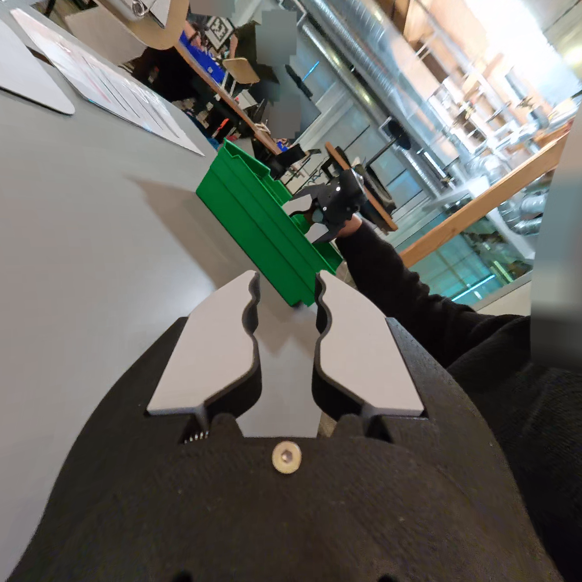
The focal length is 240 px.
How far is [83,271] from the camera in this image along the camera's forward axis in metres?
0.184

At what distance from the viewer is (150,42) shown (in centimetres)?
27.8

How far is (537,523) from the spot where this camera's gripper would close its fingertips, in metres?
0.293

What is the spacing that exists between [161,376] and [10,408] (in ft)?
0.354

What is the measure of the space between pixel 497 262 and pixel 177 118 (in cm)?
588.3

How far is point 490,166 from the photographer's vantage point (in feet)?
10.790

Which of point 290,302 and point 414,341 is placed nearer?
point 414,341

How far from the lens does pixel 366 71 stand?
4.555m

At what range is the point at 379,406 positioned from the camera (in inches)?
2.48

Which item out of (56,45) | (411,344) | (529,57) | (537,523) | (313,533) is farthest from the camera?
(529,57)

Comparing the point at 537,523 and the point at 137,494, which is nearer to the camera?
the point at 137,494

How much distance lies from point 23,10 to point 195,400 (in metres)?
0.652

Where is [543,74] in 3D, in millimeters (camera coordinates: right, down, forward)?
(1923, -1648, 1861)

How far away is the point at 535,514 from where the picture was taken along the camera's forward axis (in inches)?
8.13

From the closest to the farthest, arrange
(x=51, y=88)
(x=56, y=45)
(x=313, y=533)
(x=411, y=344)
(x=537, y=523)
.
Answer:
(x=313, y=533), (x=411, y=344), (x=537, y=523), (x=51, y=88), (x=56, y=45)

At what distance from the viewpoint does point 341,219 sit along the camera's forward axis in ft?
1.448

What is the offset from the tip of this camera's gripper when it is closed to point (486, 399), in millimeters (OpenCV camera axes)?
(246, 146, 163)

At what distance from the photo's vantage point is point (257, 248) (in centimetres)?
42.1

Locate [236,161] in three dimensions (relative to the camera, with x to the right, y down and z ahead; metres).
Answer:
(-0.086, -0.206, 0.387)

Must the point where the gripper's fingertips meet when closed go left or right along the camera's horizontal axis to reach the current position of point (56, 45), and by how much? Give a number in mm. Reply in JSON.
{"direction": "left", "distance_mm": 360}

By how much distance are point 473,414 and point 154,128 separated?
1.992 feet

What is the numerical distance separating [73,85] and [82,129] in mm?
106

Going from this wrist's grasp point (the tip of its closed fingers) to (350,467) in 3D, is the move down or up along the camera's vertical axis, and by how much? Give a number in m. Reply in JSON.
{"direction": "down", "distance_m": 0.045}

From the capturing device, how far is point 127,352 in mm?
171

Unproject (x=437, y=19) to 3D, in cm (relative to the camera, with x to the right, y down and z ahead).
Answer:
(197.9, -366.9, 330.4)

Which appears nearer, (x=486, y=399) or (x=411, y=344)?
(x=411, y=344)

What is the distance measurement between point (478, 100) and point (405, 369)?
532.7 cm
